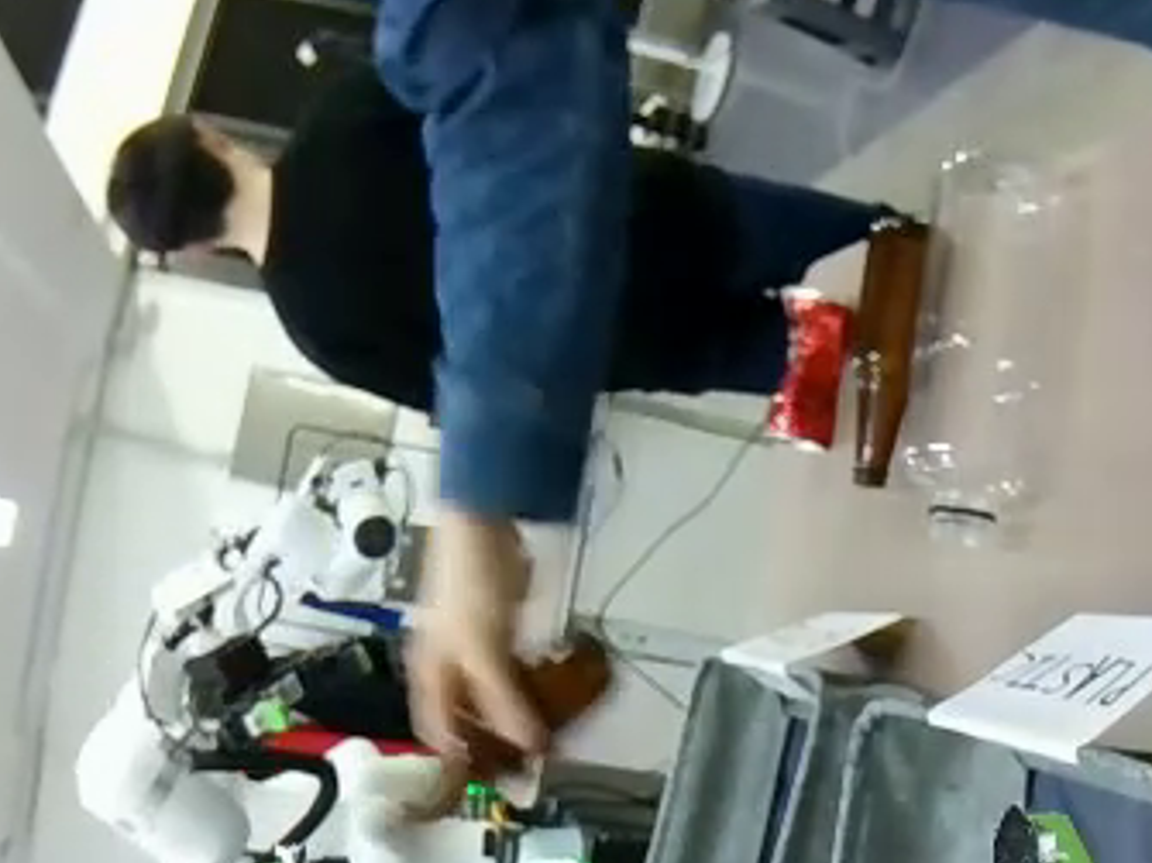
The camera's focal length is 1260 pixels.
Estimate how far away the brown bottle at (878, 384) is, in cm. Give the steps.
Real size ≈ 19.7 cm
Opposite edges: (866, 487), (899, 221)
Size in pixels = √((899 − 866)² + (487 − 221)²) = 268 px
Distance from the camera = focal length × real size / size in pixels = 1260 × 19.7 / 268 = 92.6 cm
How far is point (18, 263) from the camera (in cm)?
387.9
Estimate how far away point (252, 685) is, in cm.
106.1
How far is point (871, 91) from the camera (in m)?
3.39
